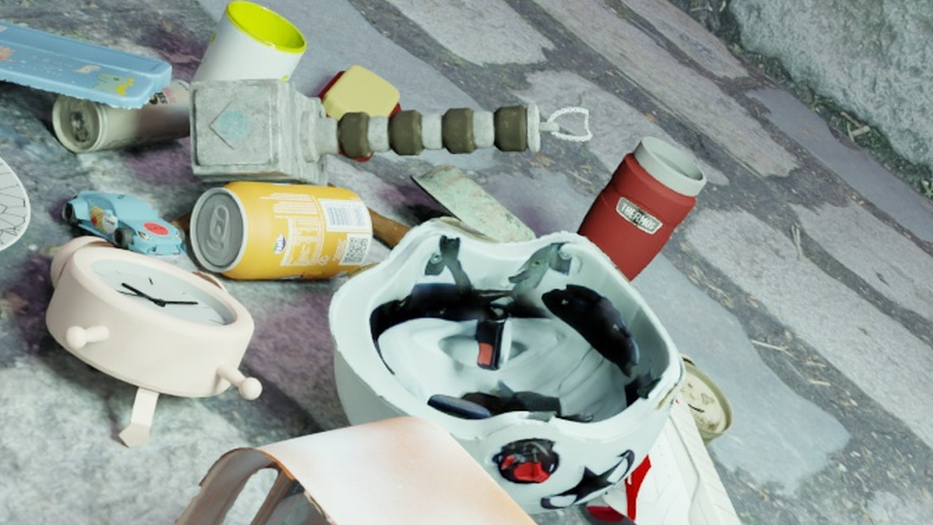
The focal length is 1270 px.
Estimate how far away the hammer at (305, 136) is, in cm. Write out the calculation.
Edge pixels: (190, 121), (590, 139)
Actual size across the view ≈ 33.8 cm
Size in pixels = √((590 - 190)² + (139 - 121)²) = 400 px
Distance = focal length × actual size / size in pixels = 1270 × 33.8 / 400 = 107.3 cm
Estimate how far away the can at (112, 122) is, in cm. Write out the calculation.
Edge pixels: (52, 127), (190, 109)
Actual size across the view ≈ 12.0 cm
Size in pixels = √((190 - 52)² + (127 - 109)²) = 139 px
Distance = focal length × actual size / size in pixels = 1270 × 12.0 / 139 = 109.6 cm
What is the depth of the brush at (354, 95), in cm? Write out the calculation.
Edge pixels: (319, 99), (399, 94)
Actual size across the view ≈ 8.7 cm
Size in pixels = √((399 - 319)² + (99 - 94)²) = 80 px
Distance = focal length × actual size / size in pixels = 1270 × 8.7 / 80 = 138.1 cm
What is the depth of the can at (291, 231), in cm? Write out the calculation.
Edge pixels: (187, 232), (373, 232)
Actual size across the view ≈ 15.5 cm
Size in pixels = 373 - 187 = 186 px
Distance = focal length × actual size / size in pixels = 1270 × 15.5 / 186 = 105.8 cm
